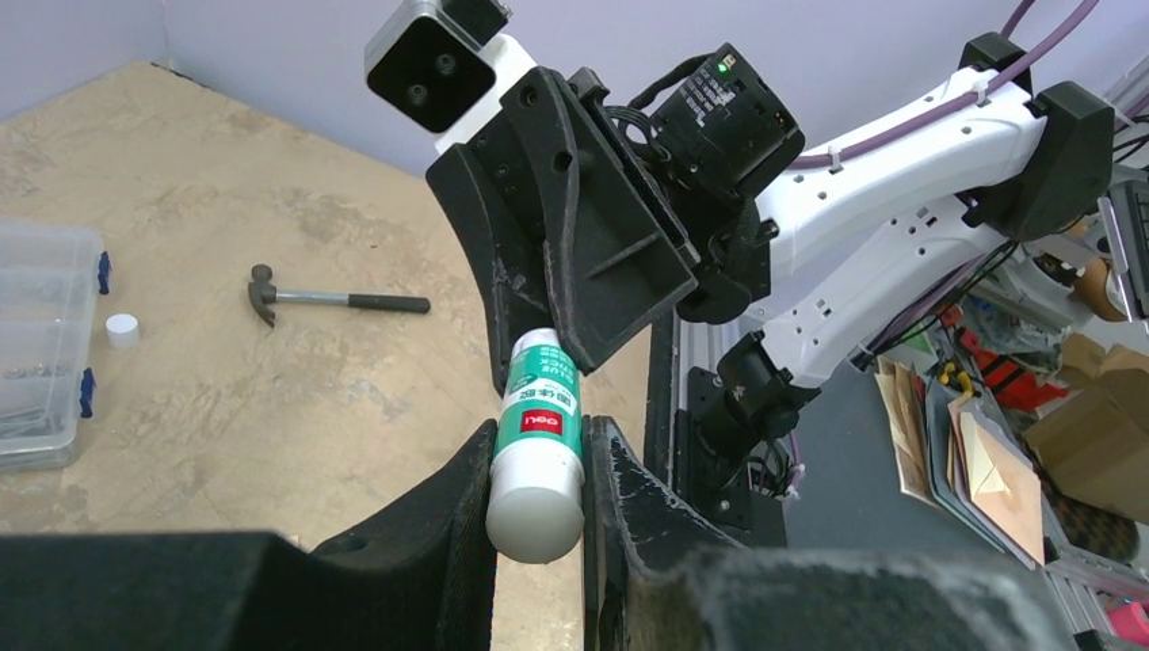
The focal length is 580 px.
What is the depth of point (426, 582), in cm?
6.5
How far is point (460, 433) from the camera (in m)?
0.534
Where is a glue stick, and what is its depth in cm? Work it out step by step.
Position in the image: (537, 468)
Edges: (497, 445), (581, 447)
Size in the image = √((581 − 497)² + (447 − 445)²) = 84 px
Physical size ≈ 1.7 cm
Distance from the camera = focal length × physical size ÷ size in the image = 580 × 1.7 ÷ 84 = 11.7 cm
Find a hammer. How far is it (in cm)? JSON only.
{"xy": [264, 294], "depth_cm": 53.0}
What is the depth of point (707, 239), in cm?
31.8
